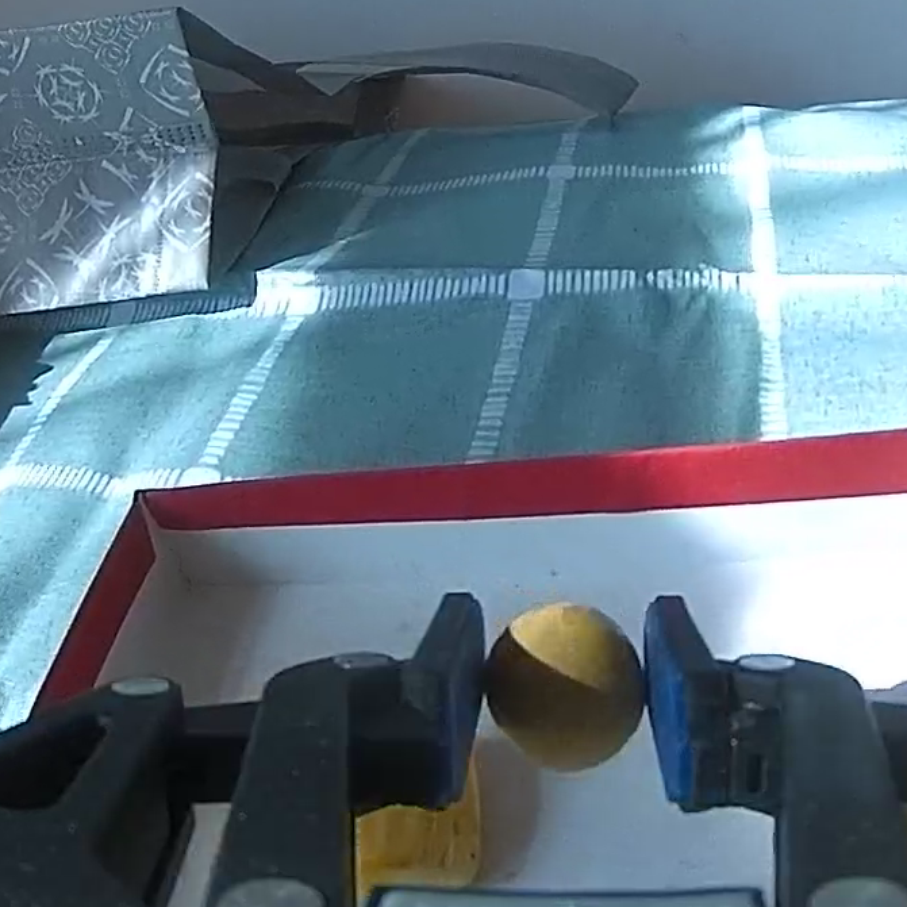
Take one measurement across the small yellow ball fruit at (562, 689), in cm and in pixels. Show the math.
True size ≈ 2.0 cm
Endpoints: (512, 740), (621, 631)
Apparent size = √((621 − 512)² + (740 − 631)²) = 154 px
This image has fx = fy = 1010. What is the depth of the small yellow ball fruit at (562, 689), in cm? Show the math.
Distance from the camera = focal length × true size ÷ apparent size = 1010 × 2.0 ÷ 154 = 13.1 cm
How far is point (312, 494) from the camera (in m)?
0.253
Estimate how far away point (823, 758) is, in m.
0.079
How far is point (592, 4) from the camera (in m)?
0.616
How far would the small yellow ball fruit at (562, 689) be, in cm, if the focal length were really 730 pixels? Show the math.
Distance from the camera = focal length × true size ÷ apparent size = 730 × 2.0 ÷ 154 = 9.5 cm
